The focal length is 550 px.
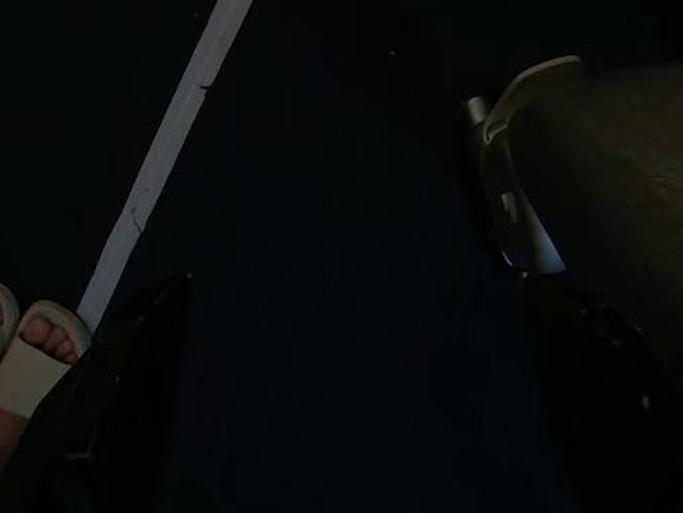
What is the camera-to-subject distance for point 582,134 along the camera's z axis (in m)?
0.140

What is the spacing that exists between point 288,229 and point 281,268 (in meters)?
0.041

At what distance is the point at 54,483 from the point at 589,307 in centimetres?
7.9

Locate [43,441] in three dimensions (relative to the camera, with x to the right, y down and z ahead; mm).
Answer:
(-36, 23, 67)

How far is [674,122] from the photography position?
12.1cm

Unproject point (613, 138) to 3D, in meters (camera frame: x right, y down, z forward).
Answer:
(0.064, -0.028, 0.130)

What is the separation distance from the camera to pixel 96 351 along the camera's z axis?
0.261 ft

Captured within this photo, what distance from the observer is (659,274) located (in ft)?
0.347

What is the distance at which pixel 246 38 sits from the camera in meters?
0.527

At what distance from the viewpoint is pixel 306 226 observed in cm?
55.3

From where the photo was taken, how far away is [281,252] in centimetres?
55.9

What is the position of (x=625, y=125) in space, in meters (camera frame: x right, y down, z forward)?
(0.067, -0.031, 0.129)

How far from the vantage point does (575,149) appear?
0.140m

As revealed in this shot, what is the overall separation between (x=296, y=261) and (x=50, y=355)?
291 millimetres

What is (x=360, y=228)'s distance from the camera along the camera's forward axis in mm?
550
